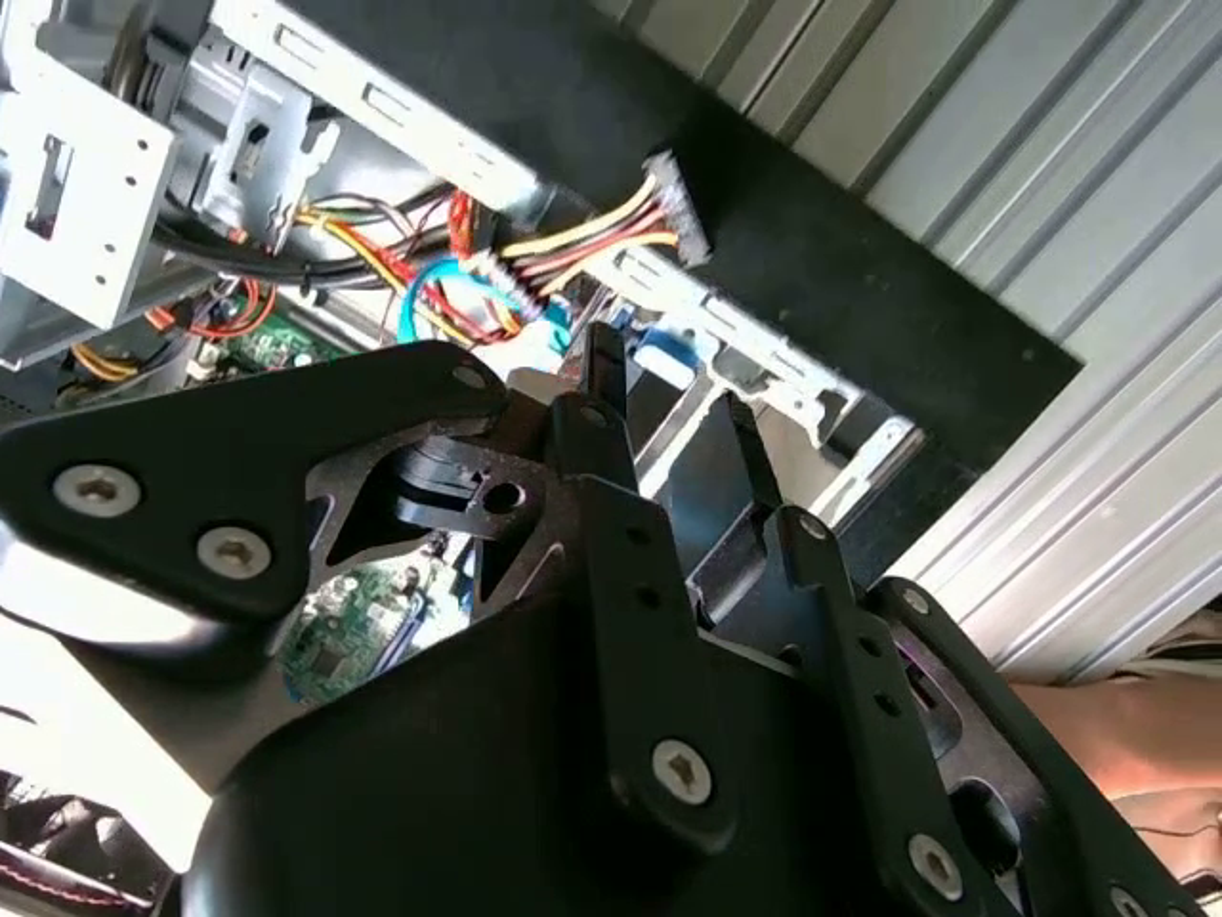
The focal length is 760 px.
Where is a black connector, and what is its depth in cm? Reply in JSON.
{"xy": [673, 195], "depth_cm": 15.4}
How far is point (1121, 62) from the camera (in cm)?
30.2
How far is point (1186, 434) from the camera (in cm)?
36.8
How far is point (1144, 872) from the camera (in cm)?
8.5
